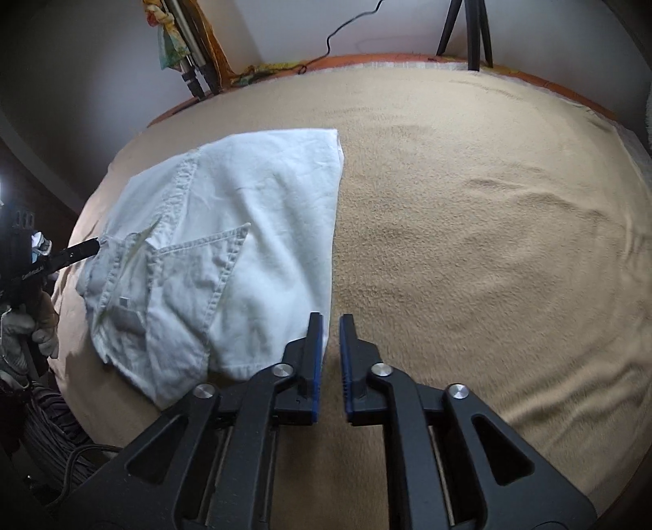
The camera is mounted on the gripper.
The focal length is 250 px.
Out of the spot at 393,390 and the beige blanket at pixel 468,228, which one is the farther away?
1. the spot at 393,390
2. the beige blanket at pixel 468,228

2. the beige blanket at pixel 468,228

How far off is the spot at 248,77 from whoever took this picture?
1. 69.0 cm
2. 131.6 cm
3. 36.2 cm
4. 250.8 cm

3. 36.2 cm

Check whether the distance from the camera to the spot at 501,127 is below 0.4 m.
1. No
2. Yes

2. Yes

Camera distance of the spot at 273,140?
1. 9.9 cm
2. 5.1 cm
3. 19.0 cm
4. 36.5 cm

3. 19.0 cm

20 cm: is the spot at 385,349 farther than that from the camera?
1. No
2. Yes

1. No

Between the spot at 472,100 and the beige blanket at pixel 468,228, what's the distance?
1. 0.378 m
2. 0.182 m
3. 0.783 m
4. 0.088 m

2. 0.182 m

